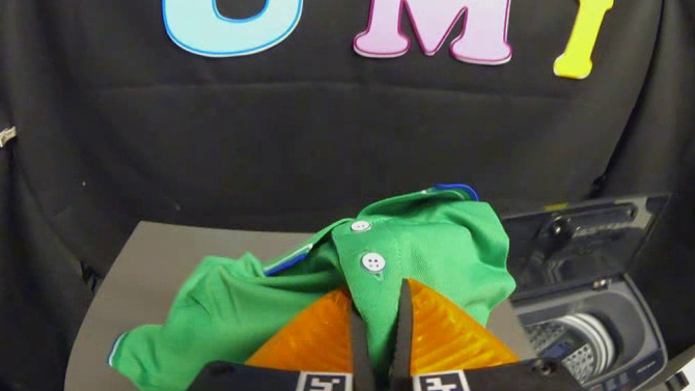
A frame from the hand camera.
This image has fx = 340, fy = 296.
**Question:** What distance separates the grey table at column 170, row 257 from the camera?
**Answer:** 34.1 cm.

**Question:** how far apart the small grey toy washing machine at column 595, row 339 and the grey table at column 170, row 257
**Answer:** 72.7 cm.

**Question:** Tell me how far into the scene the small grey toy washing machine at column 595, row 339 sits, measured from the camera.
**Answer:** 47.6 cm.

